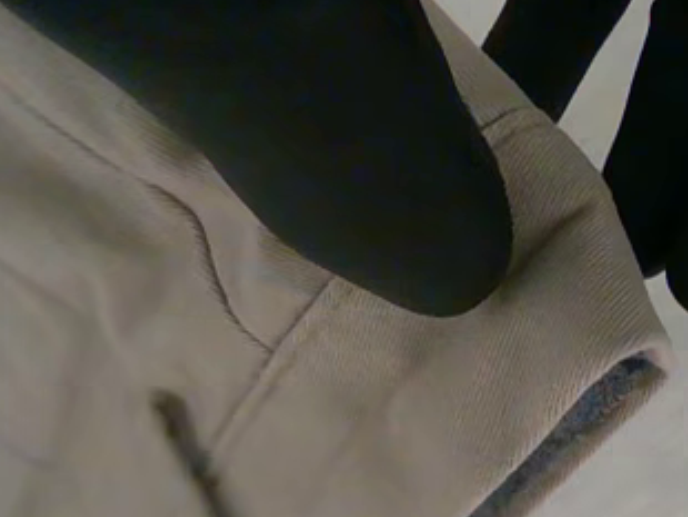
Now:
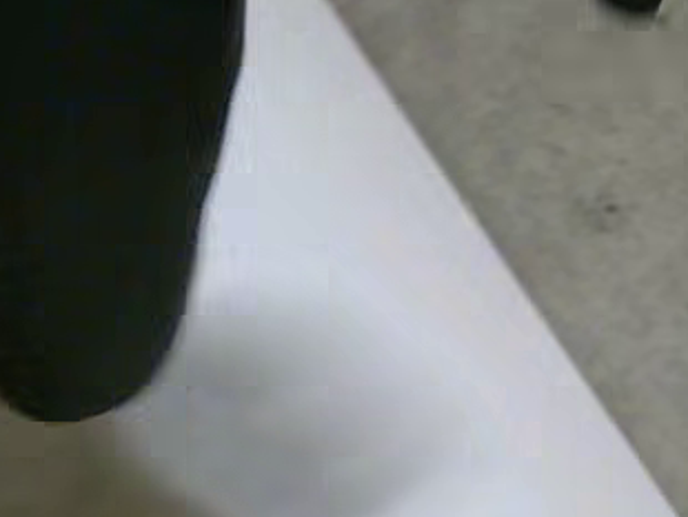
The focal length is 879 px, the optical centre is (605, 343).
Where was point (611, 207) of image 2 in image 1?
out of view
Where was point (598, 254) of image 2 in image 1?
out of view
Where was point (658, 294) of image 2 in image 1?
out of view
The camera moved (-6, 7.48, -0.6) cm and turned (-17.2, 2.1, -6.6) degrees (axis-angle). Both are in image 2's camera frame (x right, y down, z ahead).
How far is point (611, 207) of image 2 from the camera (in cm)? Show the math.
Same point in image 1: out of view, so can't triangulate
Estimated depth ≈ 55.9 cm
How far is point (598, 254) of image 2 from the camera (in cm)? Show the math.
Same point in image 1: out of view, so can't triangulate
Estimated depth ≈ 56.6 cm
